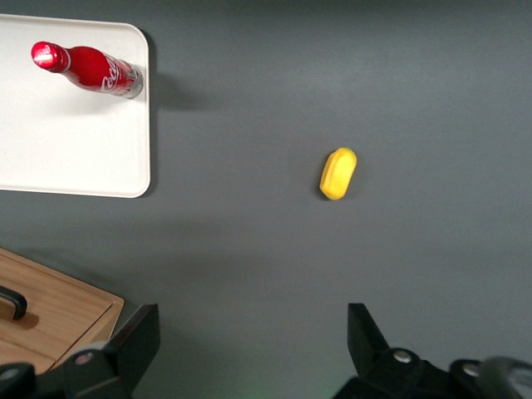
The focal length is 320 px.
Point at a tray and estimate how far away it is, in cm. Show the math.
Pixel: (72, 140)
Opposite edges: (74, 20), (74, 194)
Size in the image = 194 - 20 = 174 px
Actual size ≈ 26.8 cm
Distance = focal length * actual size / size in the image = 320 * 26.8 / 174 = 49.3 cm
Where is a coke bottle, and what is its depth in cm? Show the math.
Pixel: (95, 71)
Opposite edges: (79, 87), (95, 49)
Size in the image = sqrt((95 - 79)^2 + (87 - 49)^2) = 41 px
Actual size ≈ 4.8 cm
Distance = focal length * actual size / size in the image = 320 * 4.8 / 41 = 37.5 cm
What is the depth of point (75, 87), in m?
0.497
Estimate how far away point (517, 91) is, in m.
0.503
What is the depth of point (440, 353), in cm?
60.3
